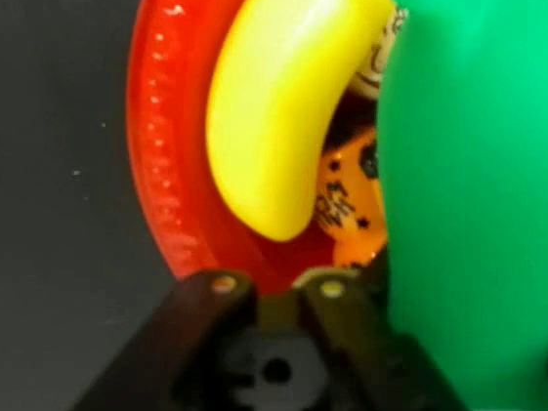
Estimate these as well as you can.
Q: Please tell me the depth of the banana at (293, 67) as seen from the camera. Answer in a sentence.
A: From the viewpoint of this photo, the banana at (293, 67) is 16.1cm away.
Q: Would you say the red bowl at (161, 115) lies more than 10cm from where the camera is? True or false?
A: true
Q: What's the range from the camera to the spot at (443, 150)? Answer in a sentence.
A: The depth of the spot at (443, 150) is 10.7cm.
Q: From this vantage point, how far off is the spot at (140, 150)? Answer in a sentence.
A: The spot at (140, 150) is at a depth of 17.5cm.
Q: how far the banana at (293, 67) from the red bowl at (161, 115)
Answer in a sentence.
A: Measured point to point, the banana at (293, 67) and the red bowl at (161, 115) are 3.4cm apart.
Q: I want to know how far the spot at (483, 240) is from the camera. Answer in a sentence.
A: The spot at (483, 240) has a depth from the camera of 10.9cm.
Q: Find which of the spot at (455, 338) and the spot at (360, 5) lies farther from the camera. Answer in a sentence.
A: Between the spot at (455, 338) and the spot at (360, 5), the greater distance from the camera belongs to the spot at (360, 5).
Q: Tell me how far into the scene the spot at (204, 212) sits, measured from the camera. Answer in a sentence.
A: Along the camera's viewing axis, the spot at (204, 212) is 18.1cm out.
